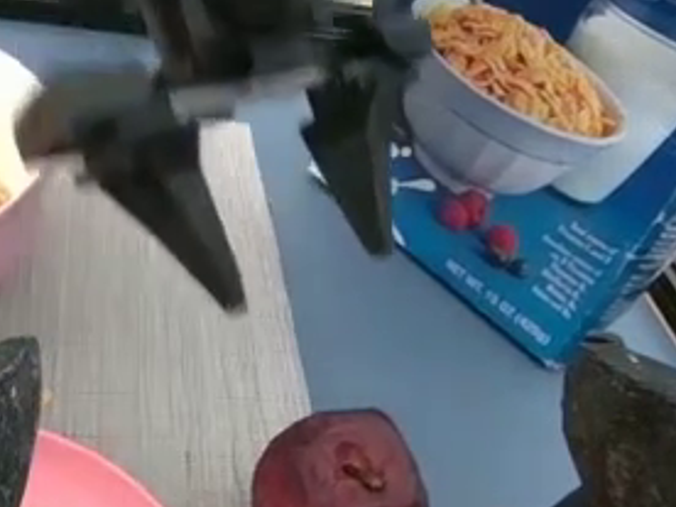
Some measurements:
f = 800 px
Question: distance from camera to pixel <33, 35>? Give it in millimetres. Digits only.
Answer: 572

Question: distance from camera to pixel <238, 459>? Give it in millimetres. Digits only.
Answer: 356

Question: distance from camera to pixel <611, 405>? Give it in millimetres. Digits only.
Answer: 99

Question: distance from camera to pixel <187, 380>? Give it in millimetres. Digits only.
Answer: 379

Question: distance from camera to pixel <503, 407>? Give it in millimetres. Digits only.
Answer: 427

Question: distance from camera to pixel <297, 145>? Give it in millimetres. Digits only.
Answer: 551

